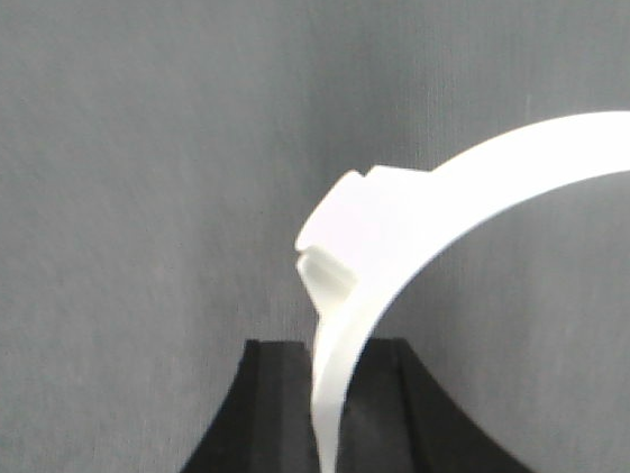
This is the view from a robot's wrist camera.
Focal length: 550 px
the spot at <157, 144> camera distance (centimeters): 28.5
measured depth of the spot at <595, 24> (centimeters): 28.7
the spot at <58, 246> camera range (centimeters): 27.8
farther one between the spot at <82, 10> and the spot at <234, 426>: spot at <82, 10>
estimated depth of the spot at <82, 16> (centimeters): 30.3
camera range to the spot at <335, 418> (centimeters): 9.6
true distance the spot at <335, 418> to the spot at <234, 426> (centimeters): 1.8
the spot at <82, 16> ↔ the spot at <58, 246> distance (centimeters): 12.6
